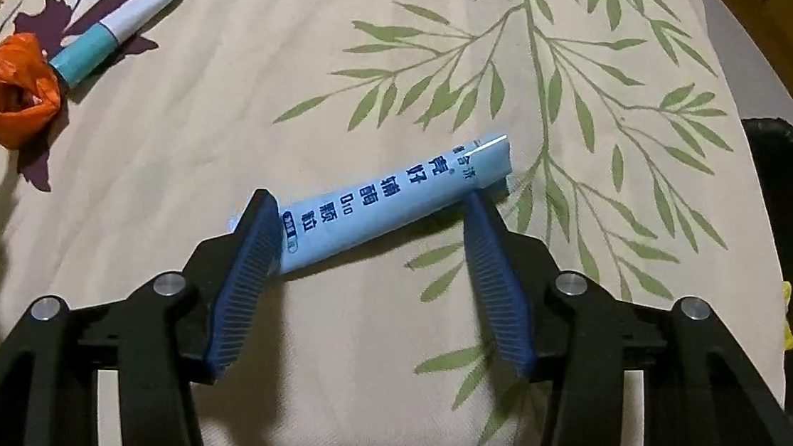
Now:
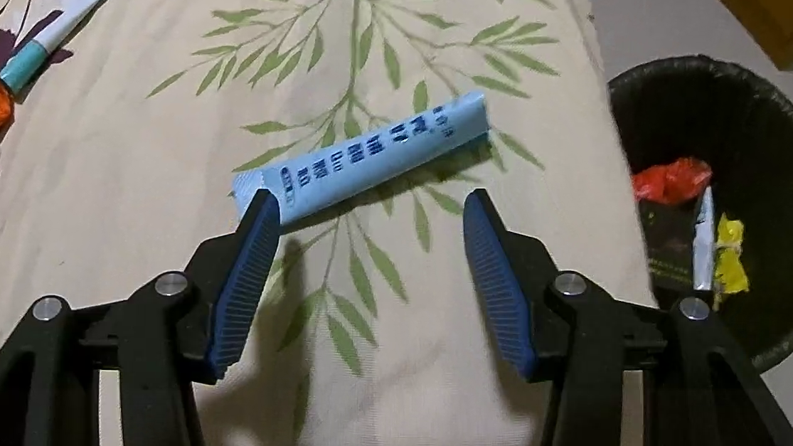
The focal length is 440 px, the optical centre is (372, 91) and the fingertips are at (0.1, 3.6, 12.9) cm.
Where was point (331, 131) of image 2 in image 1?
[529, 194]
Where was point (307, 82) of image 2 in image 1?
[493, 131]
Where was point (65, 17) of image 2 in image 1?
out of view
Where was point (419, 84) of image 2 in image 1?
[615, 148]
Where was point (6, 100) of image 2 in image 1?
[55, 89]
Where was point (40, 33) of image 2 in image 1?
[111, 14]
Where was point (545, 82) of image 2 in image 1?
[724, 158]
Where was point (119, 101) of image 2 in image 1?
[240, 119]
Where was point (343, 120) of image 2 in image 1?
[543, 182]
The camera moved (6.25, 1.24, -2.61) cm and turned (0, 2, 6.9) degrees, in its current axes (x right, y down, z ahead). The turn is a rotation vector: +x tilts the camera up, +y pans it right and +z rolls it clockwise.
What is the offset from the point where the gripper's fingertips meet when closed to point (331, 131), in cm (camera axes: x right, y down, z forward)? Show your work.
Same point in image 1: (529, 194)
Lens distortion: small
With the camera's turn undone = (529, 194) rotated by (0, -2, -6.9) degrees = (523, 174)
Shift in x = 523 - 331 = 192 px
Pixels from centre = 523 - 372 = 151 px
Depth = (focal length · move right - pixels from centre · move ahead) / shift = (440 · 6.25 - 151 · (-2.61)) / 192 = (2750 - (-394.11)) / 192 = 3144.11 / 192 = 16.4 cm
Right of the camera = (x - centre x) · depth / focal length = (331 - 372) · 16.4 / 440 = -1.5 cm
Down from the camera = (y - centre y) · depth / focal length = (131 - 91) · 16.4 / 440 = 1.5 cm
From the fingertips = (right, down, depth) - fingertips = (-1.5, 1.5, 16.4) - (0.1, 3.6, 12.9) = (-1.6, -2.1, 3.5) cm
If I closed now, would that point be between the fingertips? no
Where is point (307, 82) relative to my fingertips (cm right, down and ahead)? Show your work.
Same point in image 1: (493, 131)
Lens distortion: small
With the camera's turn undone = (493, 131) rotated by (0, -2, -6.9) degrees = (481, 117)
Shift in x = 481 - 307 = 174 px
Pixels from centre = 481 - 372 = 109 px
Depth = (focal length · move right - pixels from centre · move ahead) / shift = (440 · 6.25 - 109 · (-2.61)) / 174 = (2750 - (-284.49)) / 174 = 3034.49 / 174 = 17.4 cm
Right of the camera = (x - centre x) · depth / focal length = (307 - 372) · 17.4 / 440 = -2.6 cm
Down from the camera = (y - centre y) · depth / focal length = (82 - 91) · 17.4 / 440 = -0.4 cm
From the fingertips = (right, down, depth) - fingertips = (-2.6, -0.4, 17.4) - (0.1, 3.6, 12.9) = (-2.7, -4.0, 4.5) cm
If I closed now, would that point be between the fingertips? no
